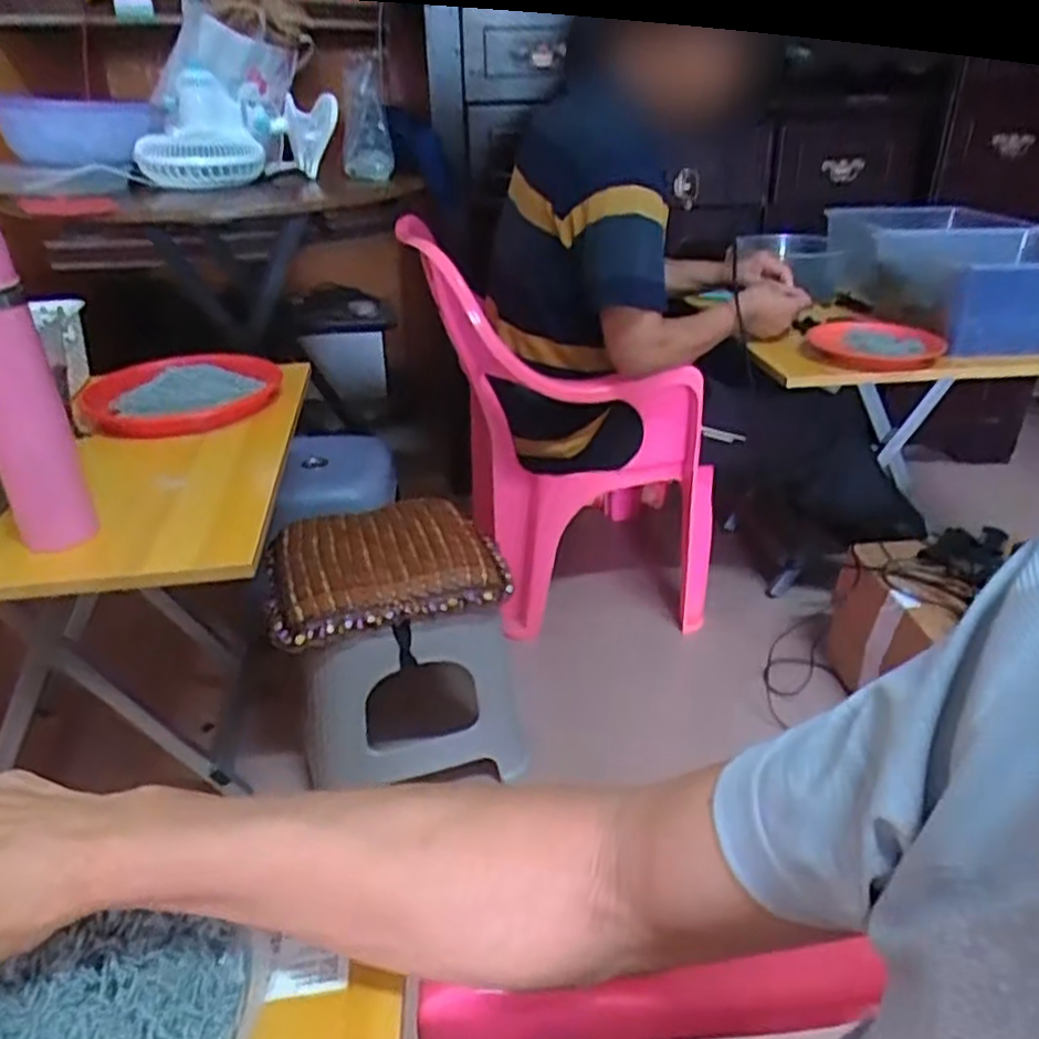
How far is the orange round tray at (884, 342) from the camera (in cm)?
124.3
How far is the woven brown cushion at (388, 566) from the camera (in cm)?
107.4
